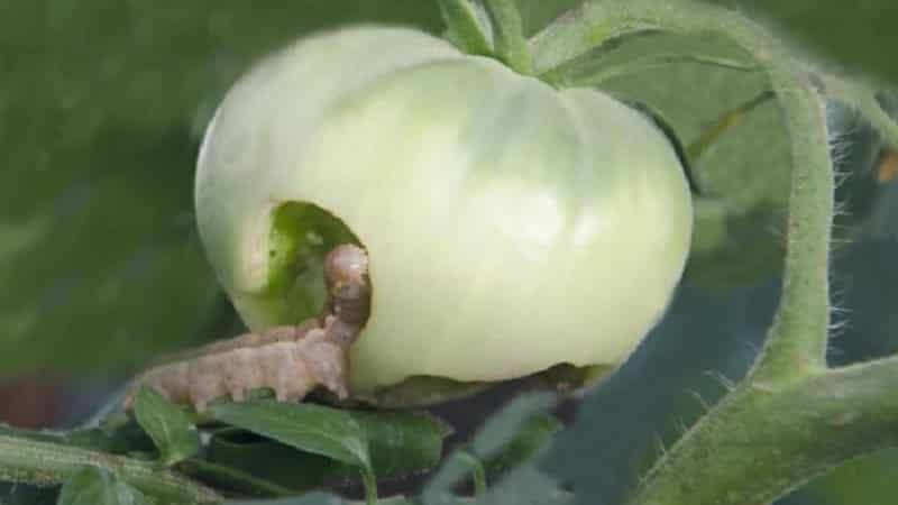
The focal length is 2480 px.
From the brown caterpillar at pixel (277, 348) to the unripe tomato fruit at pixel (442, 205) it is 3.1 cm.
The overall length of the unripe tomato fruit works out to 5.7 cm.
The brown caterpillar is at a depth of 29.7 cm.
